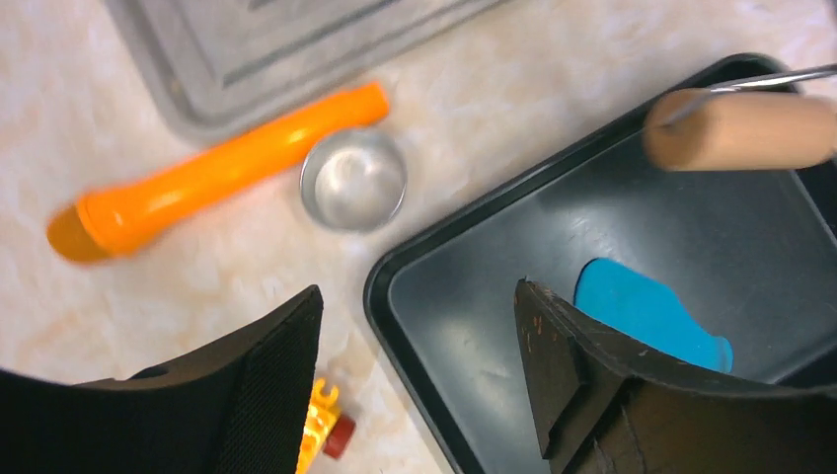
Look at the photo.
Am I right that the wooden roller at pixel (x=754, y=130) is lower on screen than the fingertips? Nope.
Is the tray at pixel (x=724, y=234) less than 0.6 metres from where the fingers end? Yep.
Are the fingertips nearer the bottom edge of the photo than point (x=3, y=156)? Yep.
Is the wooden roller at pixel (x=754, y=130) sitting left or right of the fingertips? Right.
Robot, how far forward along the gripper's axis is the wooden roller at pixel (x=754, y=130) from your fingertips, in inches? 3.2 inches.
